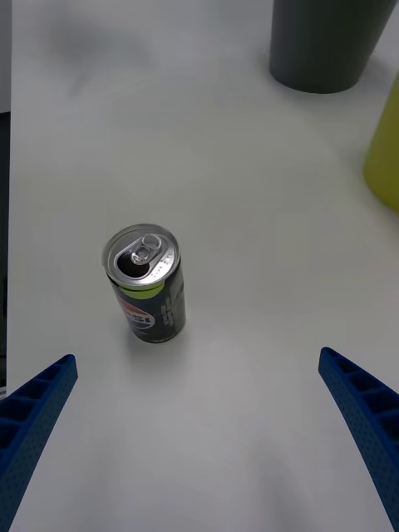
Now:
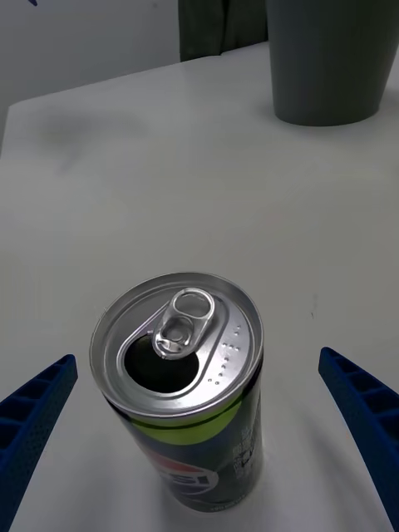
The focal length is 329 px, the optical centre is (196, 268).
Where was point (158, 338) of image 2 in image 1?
[133, 254]
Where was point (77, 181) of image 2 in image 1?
[86, 109]
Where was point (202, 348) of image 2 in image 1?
[152, 261]
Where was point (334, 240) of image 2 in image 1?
[272, 201]
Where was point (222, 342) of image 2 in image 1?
[160, 261]
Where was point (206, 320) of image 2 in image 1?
[156, 249]
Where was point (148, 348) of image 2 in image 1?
[128, 258]
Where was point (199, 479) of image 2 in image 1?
[146, 319]
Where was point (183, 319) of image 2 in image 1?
[146, 247]
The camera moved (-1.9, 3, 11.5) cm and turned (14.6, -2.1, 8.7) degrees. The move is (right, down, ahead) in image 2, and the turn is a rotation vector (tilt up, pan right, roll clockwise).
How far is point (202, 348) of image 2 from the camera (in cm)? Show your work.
In image 1: (152, 261)
Lens distortion: small
With the camera's turn undone = (152, 261) rotated by (-14.6, 2.1, -8.7) degrees = (169, 352)
Parallax in x = 169 - 202 = -33 px
Pixels from centre = 169 - 196 = -27 px
Depth = (focal length · move right - pixels from centre · move ahead) / parallax = (329 · (-1.9) - (-27) · 11.5) / (-33) = (-625.1 - (-310.5)) / (-33) = -314.6 / (-33) = 9.5 cm
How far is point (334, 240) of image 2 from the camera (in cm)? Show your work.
In image 1: (272, 201)
Lens distortion: small
With the camera's turn undone = (272, 201) rotated by (-14.6, 2.1, -8.7) degrees = (278, 274)
Parallax in x = 278 - 334 = -56 px
Pixels from centre = 278 - 196 = 82 px
Depth = (focal length · move right - pixels from centre · move ahead) / parallax = (329 · (-1.9) - 82 · 11.5) / (-56) = (-625.1 - 943) / (-56) = -1568.1 / (-56) = 28.0 cm
